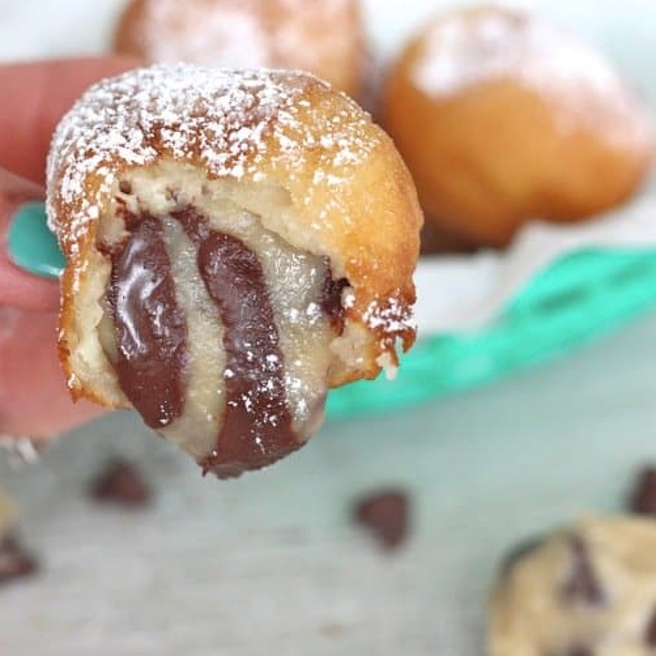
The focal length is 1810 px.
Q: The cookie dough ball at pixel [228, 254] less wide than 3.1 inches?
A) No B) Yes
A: B
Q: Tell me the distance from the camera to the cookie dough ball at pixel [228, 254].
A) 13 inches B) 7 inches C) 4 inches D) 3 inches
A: B
